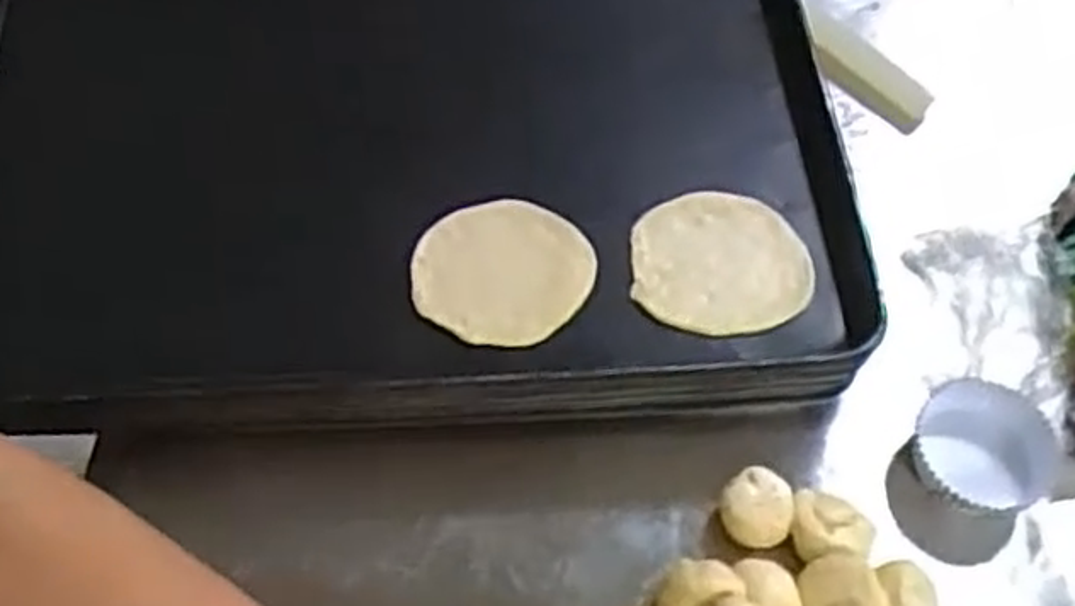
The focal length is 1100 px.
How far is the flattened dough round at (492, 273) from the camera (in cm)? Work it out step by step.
Endpoints: (409, 272), (598, 272)
True size ≈ 12.2 cm
Apparent size = 598 - 409 = 189 px
Depth = focal length · true size / apparent size = 1100 · 12.2 / 189 = 71.0 cm
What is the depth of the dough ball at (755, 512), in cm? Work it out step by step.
Endpoints: (755, 465), (756, 549)
True size ≈ 5.1 cm
Apparent size = √((756 - 755)² + (549 - 465)²) = 84 px
Depth = focal length · true size / apparent size = 1100 · 5.1 / 84 = 66.8 cm
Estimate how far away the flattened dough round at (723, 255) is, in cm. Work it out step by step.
Endpoints: (630, 265), (814, 265)
True size ≈ 12.1 cm
Apparent size = 814 - 630 = 184 px
Depth = focal length · true size / apparent size = 1100 · 12.1 / 184 = 72.3 cm
